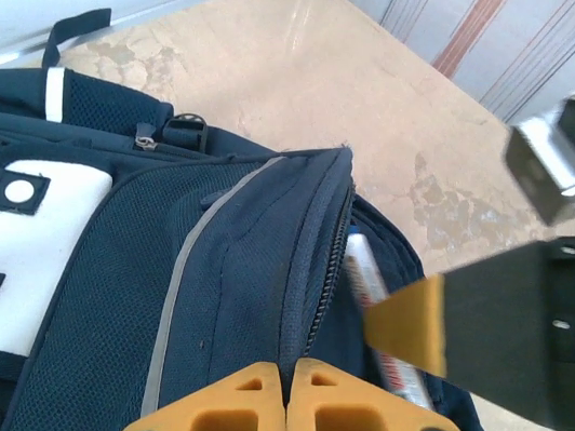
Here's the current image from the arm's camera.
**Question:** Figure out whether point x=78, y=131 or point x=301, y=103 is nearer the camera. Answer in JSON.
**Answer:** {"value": "point x=78, y=131"}

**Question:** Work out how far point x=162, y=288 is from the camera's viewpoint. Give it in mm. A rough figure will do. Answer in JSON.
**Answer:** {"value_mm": 218}

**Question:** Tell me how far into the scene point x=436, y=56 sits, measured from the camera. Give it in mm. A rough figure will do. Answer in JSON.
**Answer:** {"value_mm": 604}

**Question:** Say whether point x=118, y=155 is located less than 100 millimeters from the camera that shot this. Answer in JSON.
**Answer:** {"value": false}

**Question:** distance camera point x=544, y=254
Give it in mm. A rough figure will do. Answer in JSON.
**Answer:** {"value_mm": 128}

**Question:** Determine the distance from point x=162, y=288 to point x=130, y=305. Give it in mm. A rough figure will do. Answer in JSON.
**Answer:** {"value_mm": 18}

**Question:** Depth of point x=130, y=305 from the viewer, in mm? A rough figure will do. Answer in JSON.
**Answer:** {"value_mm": 210}

